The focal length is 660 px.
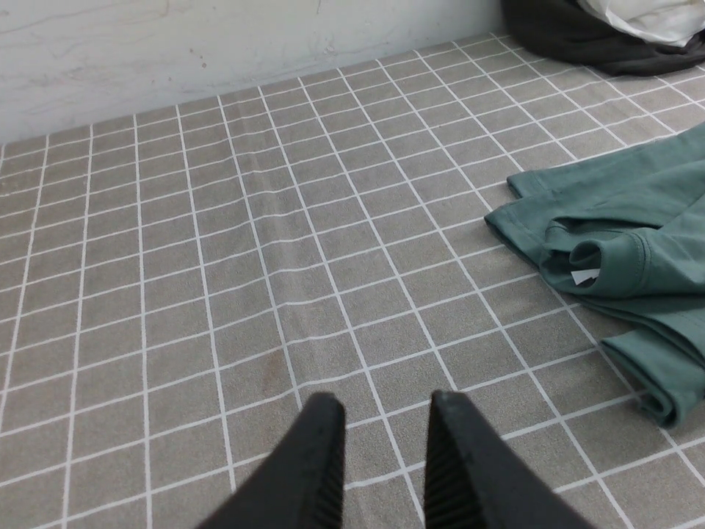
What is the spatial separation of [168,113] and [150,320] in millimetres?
344

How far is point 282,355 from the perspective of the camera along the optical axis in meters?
0.451

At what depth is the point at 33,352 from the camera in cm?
49.4

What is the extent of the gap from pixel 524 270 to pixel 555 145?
173mm

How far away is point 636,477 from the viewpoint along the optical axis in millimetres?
349

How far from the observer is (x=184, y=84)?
2.553 ft

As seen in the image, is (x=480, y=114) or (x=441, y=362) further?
(x=480, y=114)

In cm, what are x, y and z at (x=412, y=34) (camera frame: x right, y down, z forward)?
(7.2, -27.5, 79.5)

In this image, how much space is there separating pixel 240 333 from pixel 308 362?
6.3 centimetres

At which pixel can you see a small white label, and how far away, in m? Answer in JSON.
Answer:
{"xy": [584, 275], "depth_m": 0.430}

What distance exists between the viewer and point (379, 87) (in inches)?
29.05

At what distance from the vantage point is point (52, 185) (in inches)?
26.67

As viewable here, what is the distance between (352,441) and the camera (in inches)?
15.46

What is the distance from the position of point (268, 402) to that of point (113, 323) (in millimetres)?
155

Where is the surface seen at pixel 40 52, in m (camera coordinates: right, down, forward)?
(-0.333, -0.226, 0.724)

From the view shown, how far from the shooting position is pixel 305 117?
711 mm

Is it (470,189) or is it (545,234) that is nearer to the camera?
(545,234)

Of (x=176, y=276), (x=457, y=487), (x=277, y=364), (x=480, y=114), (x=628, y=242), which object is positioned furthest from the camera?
(x=480, y=114)
